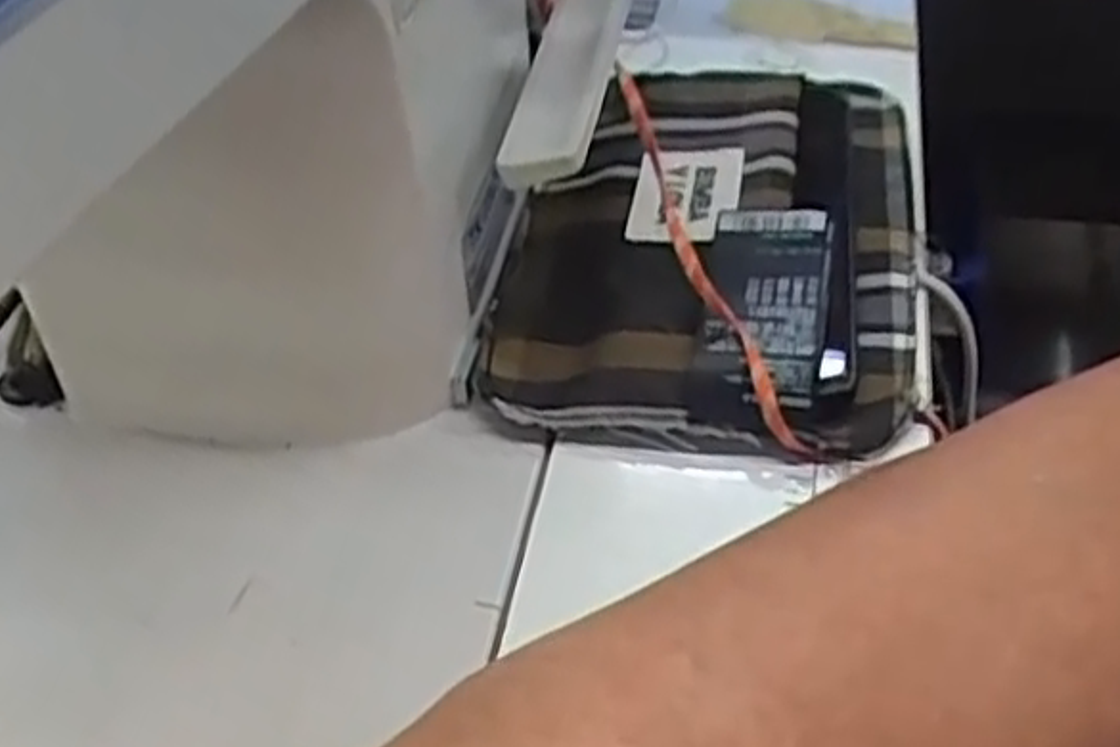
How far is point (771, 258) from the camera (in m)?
0.390
